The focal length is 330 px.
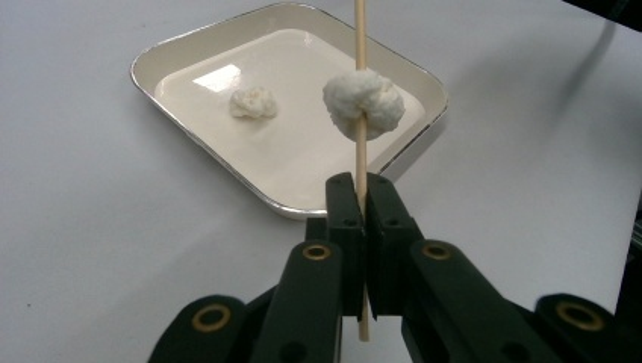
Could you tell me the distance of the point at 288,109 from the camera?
201 millimetres

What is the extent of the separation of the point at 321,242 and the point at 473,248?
120 mm

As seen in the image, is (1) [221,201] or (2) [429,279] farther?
(1) [221,201]

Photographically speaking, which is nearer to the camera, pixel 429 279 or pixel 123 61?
pixel 429 279

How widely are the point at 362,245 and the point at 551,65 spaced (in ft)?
1.047

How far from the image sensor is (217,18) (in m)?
0.255

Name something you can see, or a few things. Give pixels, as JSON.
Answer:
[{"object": "thin wooden skewer", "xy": [361, 65]}]

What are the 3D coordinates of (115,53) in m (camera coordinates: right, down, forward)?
(-0.133, -0.083, 0.211)

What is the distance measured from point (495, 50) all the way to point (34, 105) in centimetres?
34.5

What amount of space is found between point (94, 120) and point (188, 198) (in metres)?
0.074

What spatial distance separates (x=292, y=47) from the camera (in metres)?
0.243

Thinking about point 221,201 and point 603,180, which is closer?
point 221,201

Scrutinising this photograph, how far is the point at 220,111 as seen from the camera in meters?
0.191

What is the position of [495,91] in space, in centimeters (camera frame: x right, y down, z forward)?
(13.7, -7.1, 25.6)

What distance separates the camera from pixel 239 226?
0.152 meters

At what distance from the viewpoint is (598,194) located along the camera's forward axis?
20.3 centimetres

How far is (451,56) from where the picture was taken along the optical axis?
0.914ft

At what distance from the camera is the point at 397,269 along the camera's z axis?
7.5 cm
